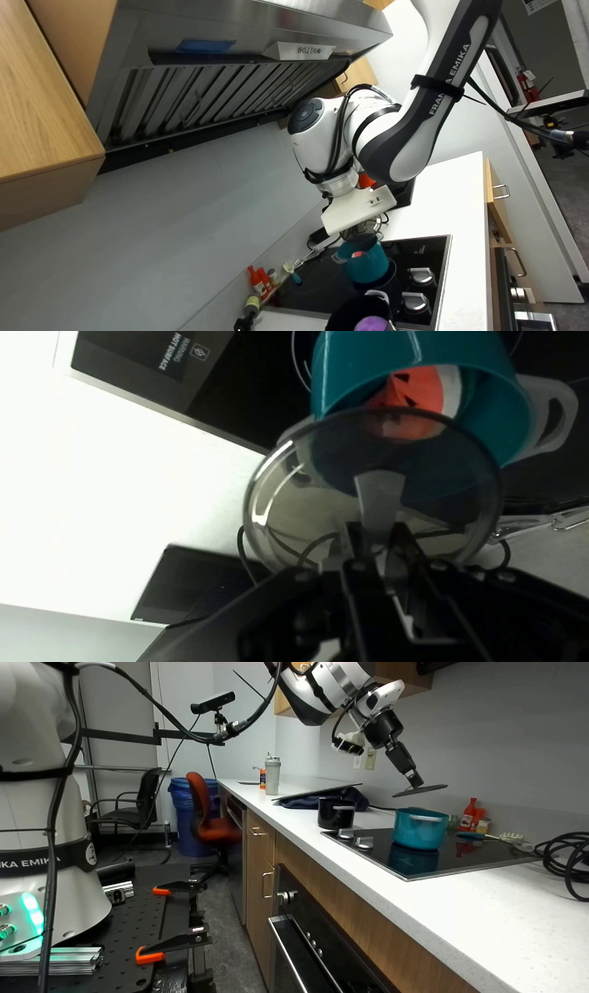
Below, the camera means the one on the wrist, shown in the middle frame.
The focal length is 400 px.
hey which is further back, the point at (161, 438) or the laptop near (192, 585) laptop near (192, 585)
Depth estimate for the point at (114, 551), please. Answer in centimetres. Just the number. 55.3
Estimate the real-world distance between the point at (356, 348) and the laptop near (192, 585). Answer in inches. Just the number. 20.5
